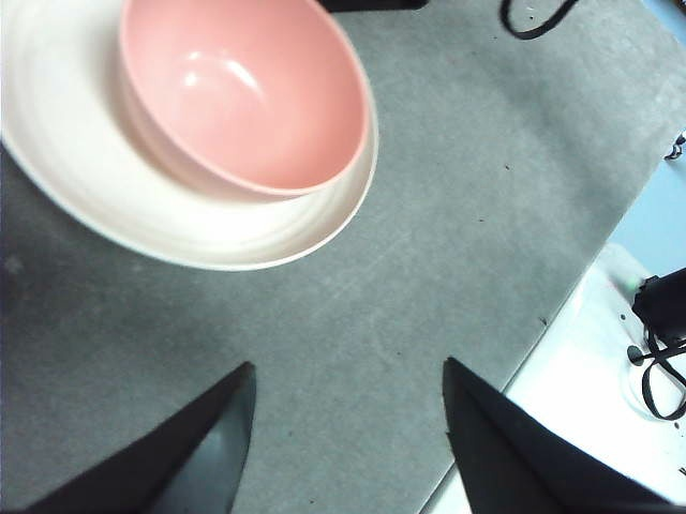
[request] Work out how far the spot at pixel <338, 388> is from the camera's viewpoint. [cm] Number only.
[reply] 34.1
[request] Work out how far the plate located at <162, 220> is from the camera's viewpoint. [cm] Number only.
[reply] 29.9
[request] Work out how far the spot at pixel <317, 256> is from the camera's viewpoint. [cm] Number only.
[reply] 37.4
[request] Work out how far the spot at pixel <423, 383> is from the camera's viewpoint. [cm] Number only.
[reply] 36.9
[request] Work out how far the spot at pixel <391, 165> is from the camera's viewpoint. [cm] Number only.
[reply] 43.8
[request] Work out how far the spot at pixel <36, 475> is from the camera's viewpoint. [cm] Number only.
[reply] 25.7
